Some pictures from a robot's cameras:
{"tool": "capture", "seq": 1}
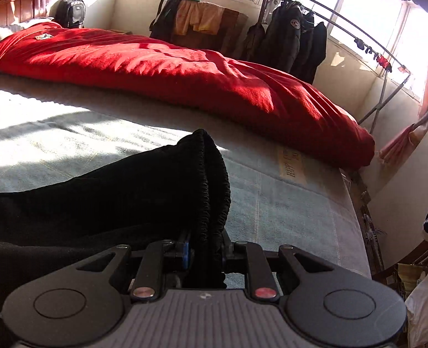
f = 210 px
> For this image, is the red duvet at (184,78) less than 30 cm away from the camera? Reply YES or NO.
NO
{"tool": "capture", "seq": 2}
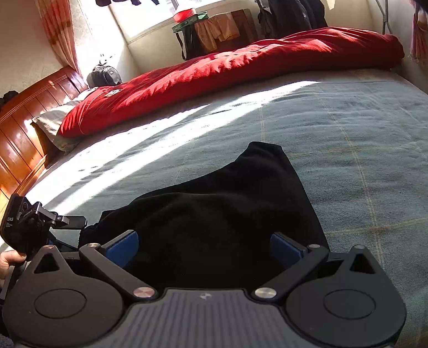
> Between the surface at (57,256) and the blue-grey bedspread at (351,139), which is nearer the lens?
surface at (57,256)
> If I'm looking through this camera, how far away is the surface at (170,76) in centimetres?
86.3
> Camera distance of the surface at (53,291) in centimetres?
4.3
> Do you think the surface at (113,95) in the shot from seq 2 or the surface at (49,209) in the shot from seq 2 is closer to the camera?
surface at (49,209) in the shot from seq 2
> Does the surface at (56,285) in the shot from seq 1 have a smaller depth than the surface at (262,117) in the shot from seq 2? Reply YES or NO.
YES
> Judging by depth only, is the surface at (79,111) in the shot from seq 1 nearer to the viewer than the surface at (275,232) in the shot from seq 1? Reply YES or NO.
NO
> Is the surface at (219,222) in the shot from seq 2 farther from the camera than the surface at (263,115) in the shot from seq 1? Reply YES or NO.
NO
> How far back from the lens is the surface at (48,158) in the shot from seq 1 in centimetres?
29.4
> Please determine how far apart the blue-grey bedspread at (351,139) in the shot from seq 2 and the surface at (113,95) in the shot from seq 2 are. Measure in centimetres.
107.9
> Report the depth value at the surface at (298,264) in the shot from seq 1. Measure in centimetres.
7.2
